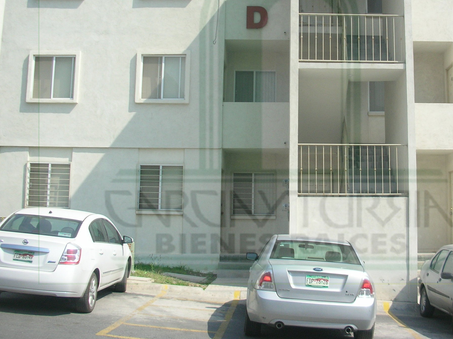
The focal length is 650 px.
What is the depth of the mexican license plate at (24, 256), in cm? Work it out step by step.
Opposite edges: (13, 254), (33, 257)
Physical span ~ 28.5 cm
Apparent span = sqrt((33 - 13)**2 + (257 - 254)**2) = 20 px
Distance from the camera = focal length * physical span / apparent span = 650 * 28.5 / 20 = 926.2 cm
